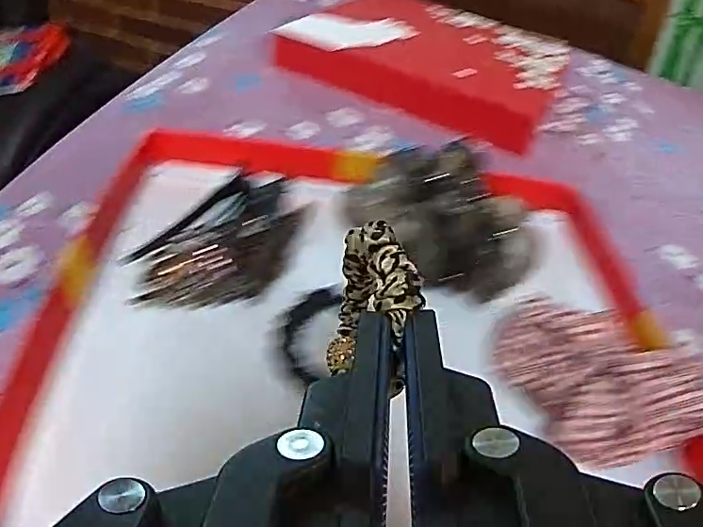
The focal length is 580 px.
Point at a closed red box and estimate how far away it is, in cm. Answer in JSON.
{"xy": [413, 76], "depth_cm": 45.0}
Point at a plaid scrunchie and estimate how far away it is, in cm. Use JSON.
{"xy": [601, 383], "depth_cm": 20.8}
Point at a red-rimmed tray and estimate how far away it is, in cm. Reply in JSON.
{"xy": [45, 331], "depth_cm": 18.5}
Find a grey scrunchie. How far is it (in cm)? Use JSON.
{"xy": [450, 218], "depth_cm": 26.4}
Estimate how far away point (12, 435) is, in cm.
15.0
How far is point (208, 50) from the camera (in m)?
0.487
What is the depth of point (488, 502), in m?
0.071
